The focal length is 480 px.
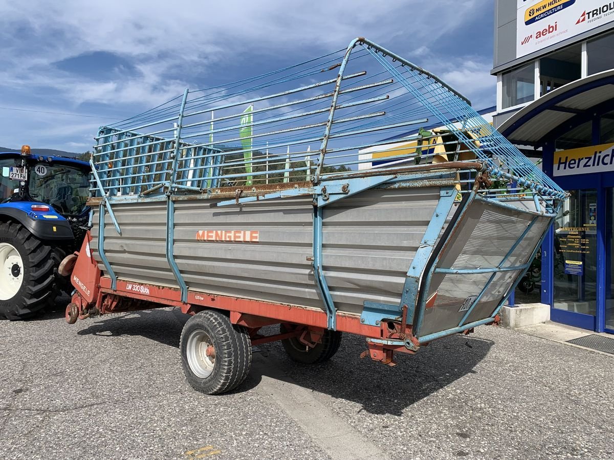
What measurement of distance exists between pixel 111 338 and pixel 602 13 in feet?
45.4

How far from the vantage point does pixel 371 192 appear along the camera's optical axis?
3312 millimetres

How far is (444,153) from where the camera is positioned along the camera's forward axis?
124 inches

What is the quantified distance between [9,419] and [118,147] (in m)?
3.10

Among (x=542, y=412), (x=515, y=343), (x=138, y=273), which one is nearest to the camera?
(x=542, y=412)

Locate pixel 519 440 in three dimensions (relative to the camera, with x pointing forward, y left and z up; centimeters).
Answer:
(361, -160, -158)

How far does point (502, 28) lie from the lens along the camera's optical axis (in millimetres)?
15602

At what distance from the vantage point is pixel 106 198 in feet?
17.8

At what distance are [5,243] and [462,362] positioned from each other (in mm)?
6592

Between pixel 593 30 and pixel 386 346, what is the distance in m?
13.1

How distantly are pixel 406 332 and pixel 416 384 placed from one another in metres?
1.75

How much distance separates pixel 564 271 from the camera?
7441 millimetres

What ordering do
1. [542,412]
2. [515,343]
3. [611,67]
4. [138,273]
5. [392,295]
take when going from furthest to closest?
[611,67], [515,343], [138,273], [542,412], [392,295]

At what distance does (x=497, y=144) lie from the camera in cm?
445

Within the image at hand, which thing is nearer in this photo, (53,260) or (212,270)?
(212,270)

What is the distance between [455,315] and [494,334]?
351cm

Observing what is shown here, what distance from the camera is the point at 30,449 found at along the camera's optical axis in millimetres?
3377

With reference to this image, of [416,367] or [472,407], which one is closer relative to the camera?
[472,407]

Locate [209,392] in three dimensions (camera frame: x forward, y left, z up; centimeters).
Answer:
(429, 88, -146)

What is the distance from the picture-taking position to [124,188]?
568cm

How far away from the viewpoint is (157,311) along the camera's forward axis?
8.33 m

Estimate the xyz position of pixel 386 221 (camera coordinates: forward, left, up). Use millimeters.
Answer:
(3244, -534, 60)

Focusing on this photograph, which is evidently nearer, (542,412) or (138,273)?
(542,412)
